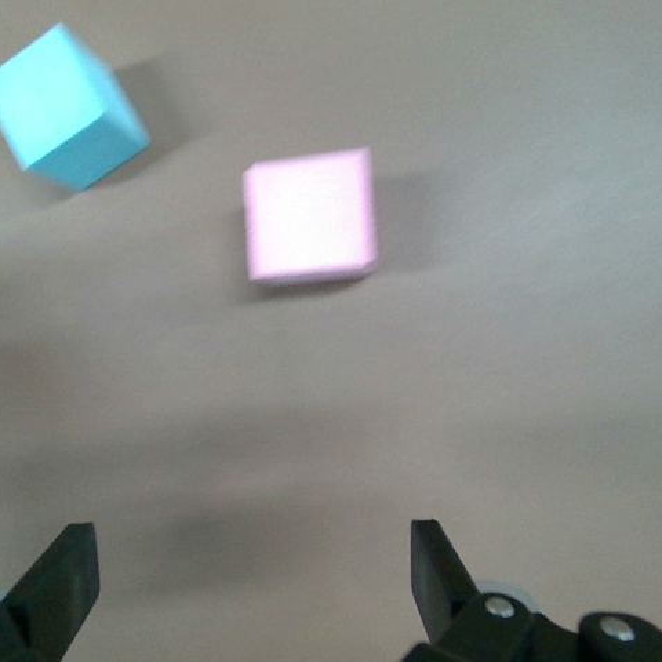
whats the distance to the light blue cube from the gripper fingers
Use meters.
0.257
